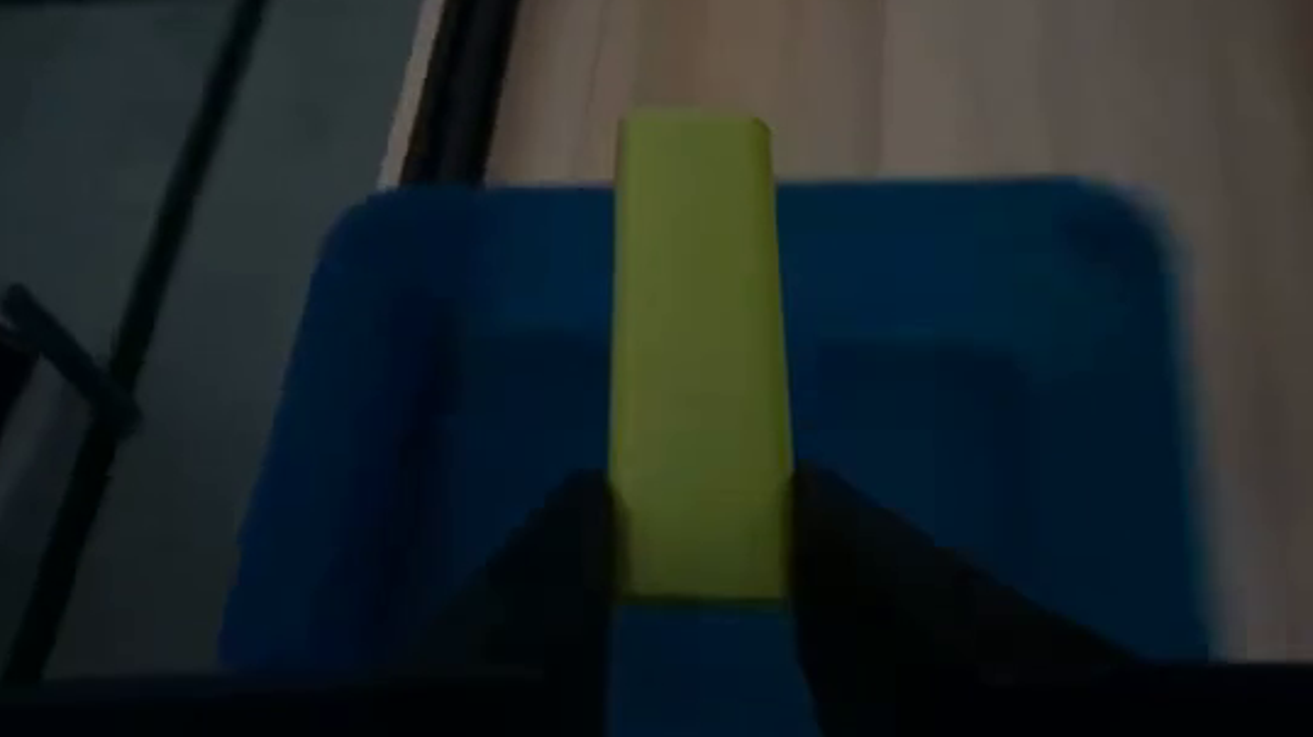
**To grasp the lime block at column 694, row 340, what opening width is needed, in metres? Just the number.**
0.023

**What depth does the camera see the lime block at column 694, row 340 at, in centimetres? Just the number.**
10.5

